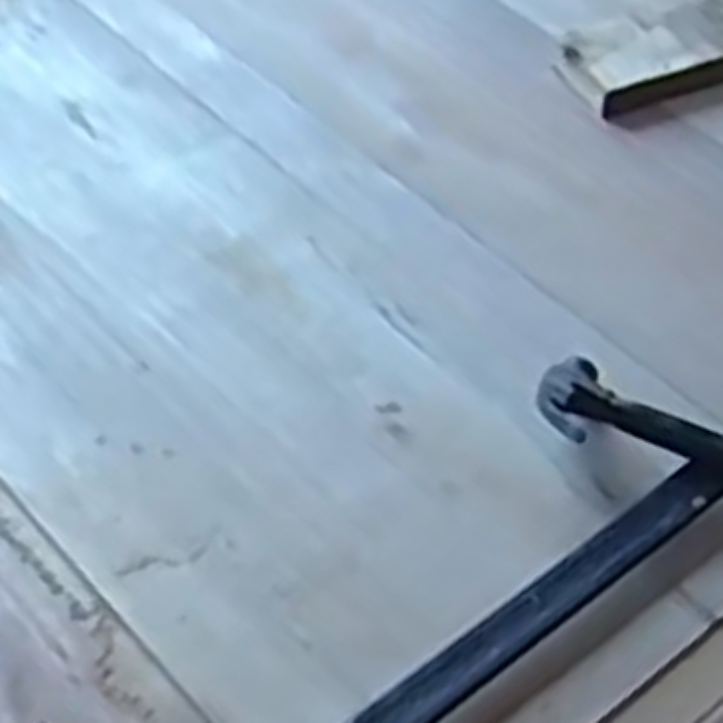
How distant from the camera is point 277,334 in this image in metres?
0.973

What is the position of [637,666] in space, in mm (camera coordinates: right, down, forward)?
(151, 168, 806)

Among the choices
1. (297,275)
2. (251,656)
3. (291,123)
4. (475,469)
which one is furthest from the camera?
(291,123)

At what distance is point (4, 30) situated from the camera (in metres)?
1.207

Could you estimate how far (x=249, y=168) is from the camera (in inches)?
42.58

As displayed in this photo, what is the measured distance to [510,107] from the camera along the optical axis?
112.9 centimetres

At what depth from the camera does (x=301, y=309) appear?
987 mm

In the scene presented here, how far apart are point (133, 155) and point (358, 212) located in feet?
0.578

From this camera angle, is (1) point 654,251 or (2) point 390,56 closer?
(1) point 654,251

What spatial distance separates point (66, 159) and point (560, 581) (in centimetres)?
50.6

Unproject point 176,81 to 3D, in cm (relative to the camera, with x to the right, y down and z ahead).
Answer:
(-14.2, -21.7, 115.6)

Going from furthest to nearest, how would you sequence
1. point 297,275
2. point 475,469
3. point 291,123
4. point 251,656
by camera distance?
point 291,123
point 297,275
point 475,469
point 251,656

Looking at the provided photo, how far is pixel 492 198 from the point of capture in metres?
1.055

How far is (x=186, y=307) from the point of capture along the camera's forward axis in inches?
38.93

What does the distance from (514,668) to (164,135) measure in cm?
50.5

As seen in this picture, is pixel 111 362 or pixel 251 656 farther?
pixel 111 362

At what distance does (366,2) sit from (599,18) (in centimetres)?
19.5

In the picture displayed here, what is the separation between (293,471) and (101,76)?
16.69 inches

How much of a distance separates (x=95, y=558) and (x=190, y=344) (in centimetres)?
17.1

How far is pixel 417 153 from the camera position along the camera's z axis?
3.590ft

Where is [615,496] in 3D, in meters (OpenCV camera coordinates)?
(0.151, 0.081, 0.875)

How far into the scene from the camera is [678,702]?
2.603 ft
